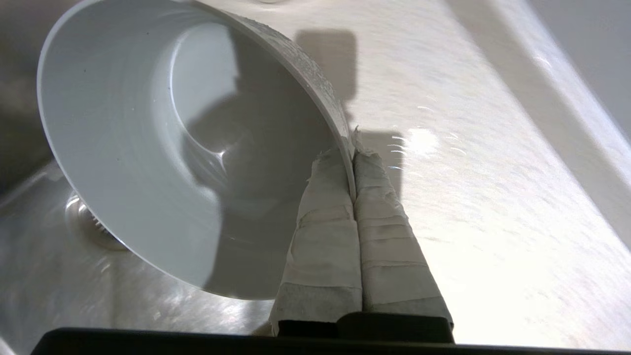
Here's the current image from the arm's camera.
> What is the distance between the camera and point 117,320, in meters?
0.447 m
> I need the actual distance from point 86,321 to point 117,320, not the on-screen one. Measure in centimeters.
4.4 cm
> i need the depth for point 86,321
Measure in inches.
17.6 in
